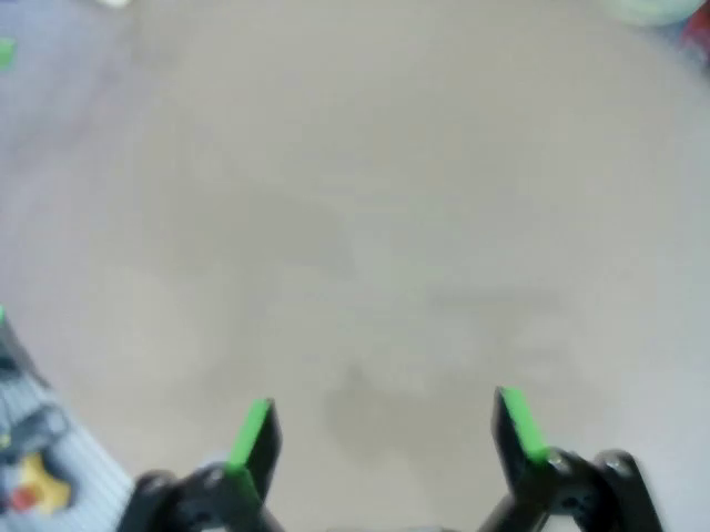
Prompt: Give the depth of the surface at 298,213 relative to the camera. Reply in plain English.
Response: Relative to the camera, the surface at 298,213 sits at a depth of 24.4 centimetres.

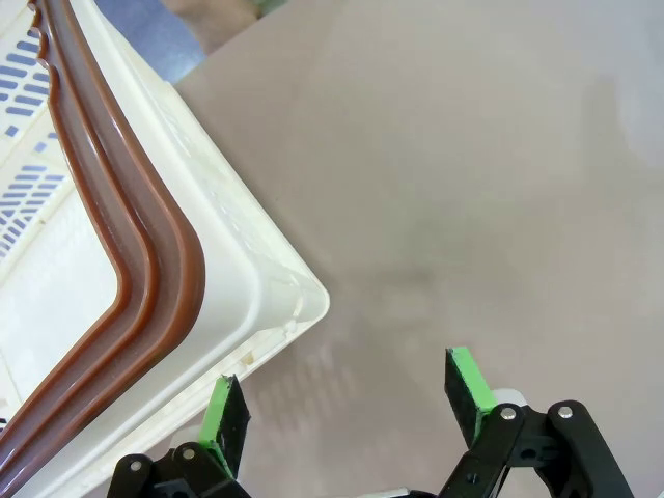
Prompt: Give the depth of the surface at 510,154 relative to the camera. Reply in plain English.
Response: Relative to the camera, the surface at 510,154 sits at a depth of 25.8 centimetres.

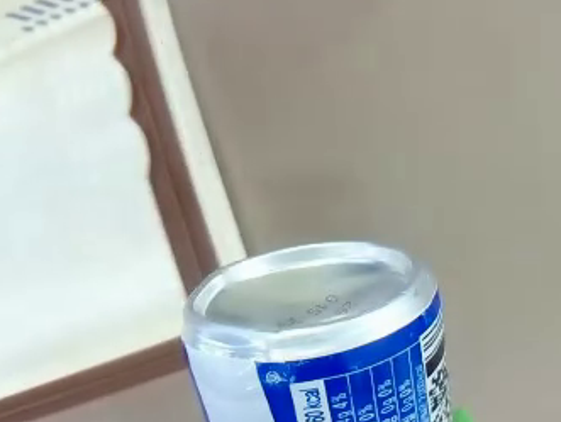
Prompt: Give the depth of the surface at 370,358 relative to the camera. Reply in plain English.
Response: Relative to the camera, the surface at 370,358 sits at a depth of 10.0 centimetres.

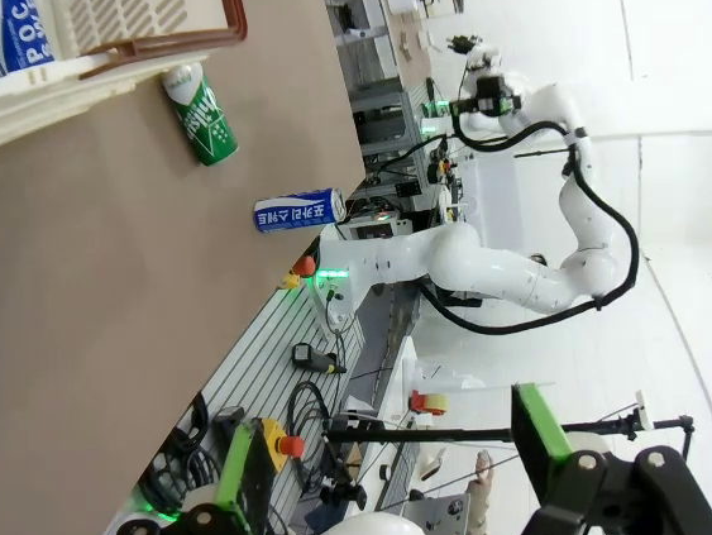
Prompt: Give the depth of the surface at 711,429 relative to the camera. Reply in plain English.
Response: Relative to the camera, the surface at 711,429 sits at a depth of 186.7 centimetres.

